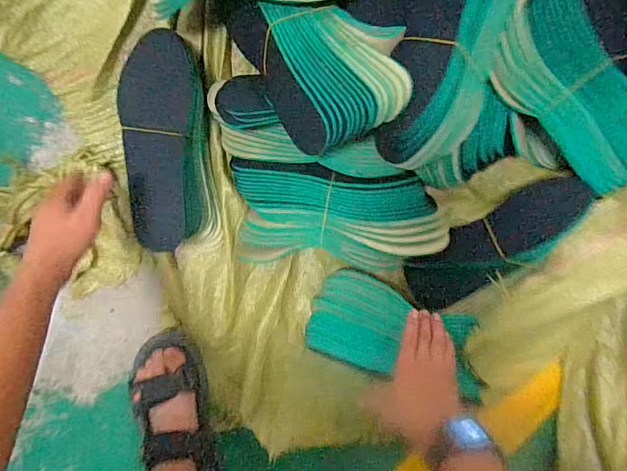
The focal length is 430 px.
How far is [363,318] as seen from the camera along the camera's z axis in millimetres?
645

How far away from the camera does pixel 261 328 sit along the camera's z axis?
65.8 cm

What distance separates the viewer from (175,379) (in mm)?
671

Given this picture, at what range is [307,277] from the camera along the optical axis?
67.9cm

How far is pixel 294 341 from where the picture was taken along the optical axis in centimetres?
68.3

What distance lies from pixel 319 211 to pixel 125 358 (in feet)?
1.316

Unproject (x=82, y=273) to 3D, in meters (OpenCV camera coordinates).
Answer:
(-0.349, 0.057, 0.672)

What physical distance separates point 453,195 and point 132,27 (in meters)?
0.529

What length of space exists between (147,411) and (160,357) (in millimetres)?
75

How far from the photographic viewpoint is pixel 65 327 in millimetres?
700

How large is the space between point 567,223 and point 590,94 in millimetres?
172

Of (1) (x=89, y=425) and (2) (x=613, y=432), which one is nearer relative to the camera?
(2) (x=613, y=432)

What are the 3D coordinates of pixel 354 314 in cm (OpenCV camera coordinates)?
(6.3, 11.8, 64.9)

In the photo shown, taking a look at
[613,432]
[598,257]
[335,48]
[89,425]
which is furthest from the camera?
[89,425]

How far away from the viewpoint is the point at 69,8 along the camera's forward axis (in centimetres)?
61.7

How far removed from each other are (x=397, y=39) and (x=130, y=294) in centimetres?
54.3

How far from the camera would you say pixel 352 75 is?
1.608 ft

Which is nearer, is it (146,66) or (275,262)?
(146,66)

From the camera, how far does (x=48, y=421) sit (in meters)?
0.723

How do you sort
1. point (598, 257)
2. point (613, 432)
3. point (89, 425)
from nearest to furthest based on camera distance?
point (598, 257), point (613, 432), point (89, 425)

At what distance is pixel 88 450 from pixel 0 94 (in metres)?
0.572

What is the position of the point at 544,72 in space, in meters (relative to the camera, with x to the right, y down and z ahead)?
(0.291, -0.204, 0.516)
